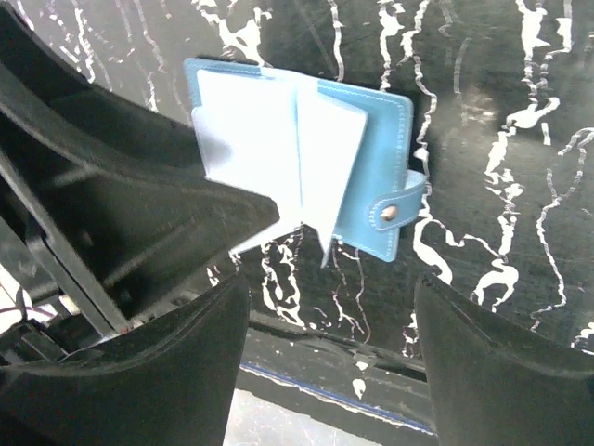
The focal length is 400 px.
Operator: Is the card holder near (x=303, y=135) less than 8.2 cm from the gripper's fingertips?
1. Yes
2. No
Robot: 2
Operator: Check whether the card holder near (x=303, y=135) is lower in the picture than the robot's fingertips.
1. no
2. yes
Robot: 1
